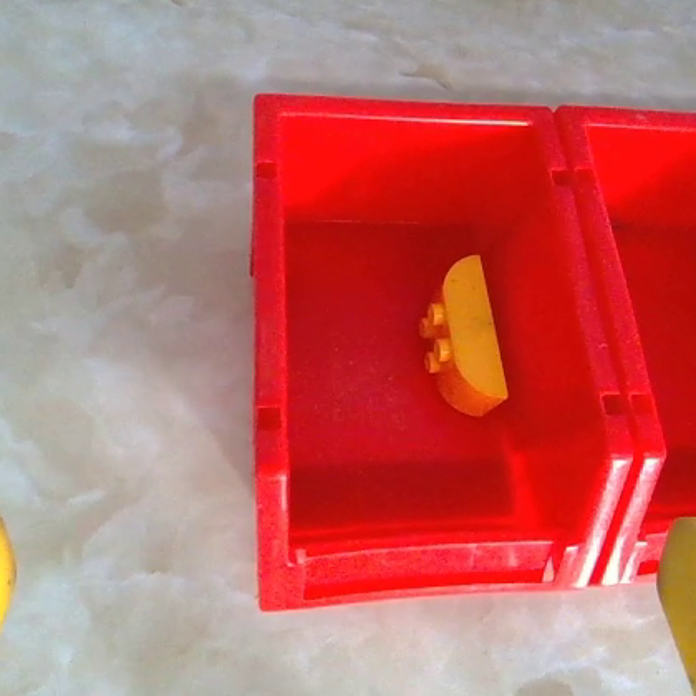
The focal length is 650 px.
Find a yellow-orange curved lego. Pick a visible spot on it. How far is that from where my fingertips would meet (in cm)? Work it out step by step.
Where the fingertips would meet: at (336, 548), depth ≈ 9.4 cm
Yellow-orange curved lego: at (469, 335), depth ≈ 26.7 cm
Ahead = object depth - fingertip depth = 26.7 - 9.4 = 17.3 cm
Right of the fingertips ≈ 5.6 cm
Down from the fingertips ≈ -2.4 cm
Straight-line distance = sqrt(ahead^2 + right^2 + down^2) = sqrt(17.3^2 + 5.6^2 + (-2.4)^2) = 18.3 cm
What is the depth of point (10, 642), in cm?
23.4
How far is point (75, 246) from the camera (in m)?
0.297
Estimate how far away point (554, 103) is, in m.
0.366
